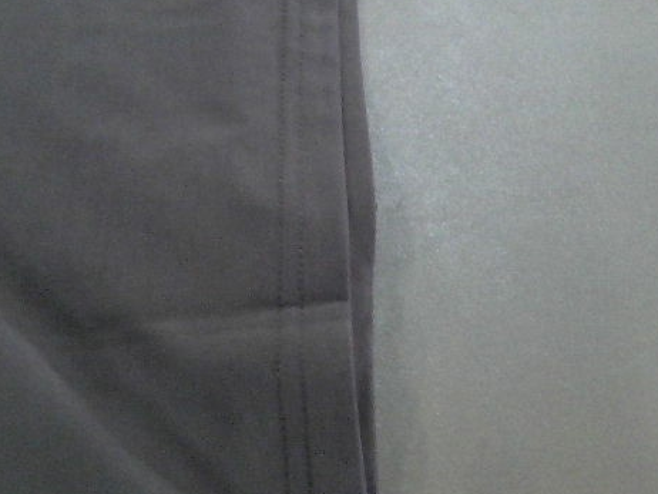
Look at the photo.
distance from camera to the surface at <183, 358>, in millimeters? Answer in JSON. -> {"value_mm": 187}
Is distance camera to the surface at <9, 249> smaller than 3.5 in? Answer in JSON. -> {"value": false}
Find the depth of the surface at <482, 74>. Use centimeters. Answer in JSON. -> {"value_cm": 24.4}
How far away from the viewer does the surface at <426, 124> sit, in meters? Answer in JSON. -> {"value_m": 0.232}
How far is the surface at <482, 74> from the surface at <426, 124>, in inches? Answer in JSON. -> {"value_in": 1.3}
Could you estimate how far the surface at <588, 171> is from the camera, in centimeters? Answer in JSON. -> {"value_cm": 23.0}
